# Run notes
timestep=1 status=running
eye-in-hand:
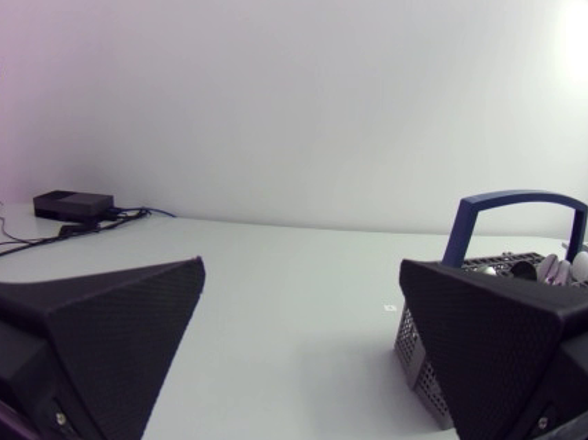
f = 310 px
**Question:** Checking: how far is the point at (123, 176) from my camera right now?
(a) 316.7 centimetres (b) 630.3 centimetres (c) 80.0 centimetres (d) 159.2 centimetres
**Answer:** (c)

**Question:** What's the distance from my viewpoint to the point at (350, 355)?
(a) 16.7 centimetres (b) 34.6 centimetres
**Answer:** (b)

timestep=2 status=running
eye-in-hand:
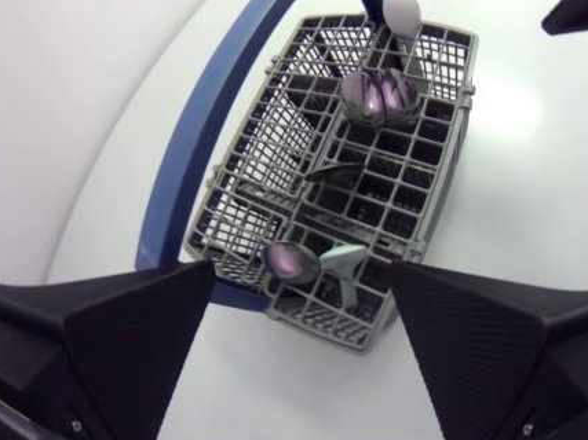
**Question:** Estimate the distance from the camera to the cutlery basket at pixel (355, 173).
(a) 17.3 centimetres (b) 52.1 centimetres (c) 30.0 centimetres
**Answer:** (a)

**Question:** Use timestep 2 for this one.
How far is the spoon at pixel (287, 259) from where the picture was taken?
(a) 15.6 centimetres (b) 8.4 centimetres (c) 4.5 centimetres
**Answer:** (a)

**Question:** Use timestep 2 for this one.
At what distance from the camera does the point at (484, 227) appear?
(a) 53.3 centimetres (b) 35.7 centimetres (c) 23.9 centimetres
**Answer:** (c)

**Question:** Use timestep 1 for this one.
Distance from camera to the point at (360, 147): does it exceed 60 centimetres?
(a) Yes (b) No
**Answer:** (a)

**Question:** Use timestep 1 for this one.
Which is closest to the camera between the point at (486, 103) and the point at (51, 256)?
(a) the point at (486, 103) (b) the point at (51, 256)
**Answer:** (b)

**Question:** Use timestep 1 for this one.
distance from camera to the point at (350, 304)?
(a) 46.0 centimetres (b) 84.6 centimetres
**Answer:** (a)

